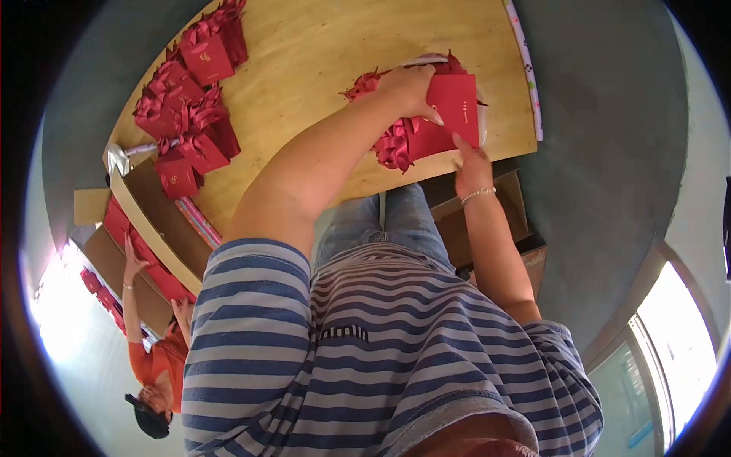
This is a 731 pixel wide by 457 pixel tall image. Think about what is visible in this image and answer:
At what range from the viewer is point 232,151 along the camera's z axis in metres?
0.56

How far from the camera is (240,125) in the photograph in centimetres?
55.6

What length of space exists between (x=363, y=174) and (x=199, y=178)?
59.4cm

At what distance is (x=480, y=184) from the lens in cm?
33.6

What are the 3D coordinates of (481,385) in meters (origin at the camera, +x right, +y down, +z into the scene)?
(0.065, 0.108, 0.125)

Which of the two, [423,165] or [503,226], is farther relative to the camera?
[423,165]

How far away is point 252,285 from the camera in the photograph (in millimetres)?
136

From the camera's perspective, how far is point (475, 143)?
1.276 ft

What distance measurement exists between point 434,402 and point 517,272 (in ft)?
0.90

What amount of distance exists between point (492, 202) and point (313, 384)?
13.11 inches

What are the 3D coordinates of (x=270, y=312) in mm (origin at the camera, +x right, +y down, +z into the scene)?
(-76, 54, 133)

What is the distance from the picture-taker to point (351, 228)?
58.9 centimetres

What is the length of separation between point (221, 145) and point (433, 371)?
0.71 m

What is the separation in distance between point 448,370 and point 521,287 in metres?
0.25

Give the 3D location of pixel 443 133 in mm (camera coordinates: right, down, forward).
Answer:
(103, -174, 393)

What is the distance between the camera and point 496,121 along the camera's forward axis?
588 mm

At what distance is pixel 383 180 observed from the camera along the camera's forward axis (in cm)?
68.9

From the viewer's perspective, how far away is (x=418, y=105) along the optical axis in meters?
0.32

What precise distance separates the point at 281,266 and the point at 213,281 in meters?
0.06
